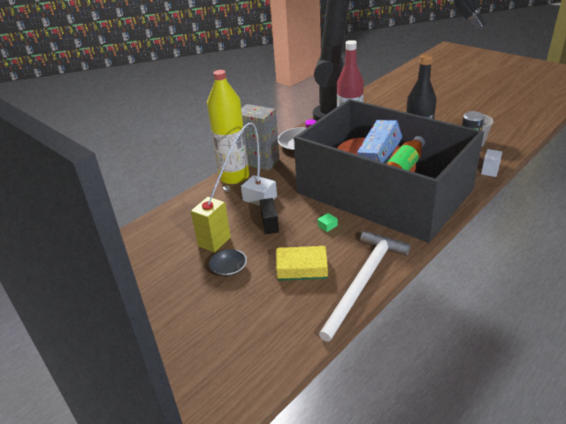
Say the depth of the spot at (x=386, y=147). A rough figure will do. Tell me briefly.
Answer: 1.3 m or so.
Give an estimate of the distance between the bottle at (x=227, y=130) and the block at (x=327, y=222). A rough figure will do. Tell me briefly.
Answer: About 0.4 m.
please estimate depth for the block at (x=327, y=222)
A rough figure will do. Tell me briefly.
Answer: 1.2 m from the camera.
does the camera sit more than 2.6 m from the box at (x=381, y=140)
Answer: No
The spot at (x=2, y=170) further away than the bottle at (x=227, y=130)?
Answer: No
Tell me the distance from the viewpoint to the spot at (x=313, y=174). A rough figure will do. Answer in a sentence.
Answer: The camera is 1.3 m from the spot at (x=313, y=174).
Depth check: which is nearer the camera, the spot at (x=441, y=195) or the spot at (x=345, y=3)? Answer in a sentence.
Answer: That would be the spot at (x=441, y=195).
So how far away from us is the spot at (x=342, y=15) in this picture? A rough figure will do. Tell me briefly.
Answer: About 1.5 m from the camera.
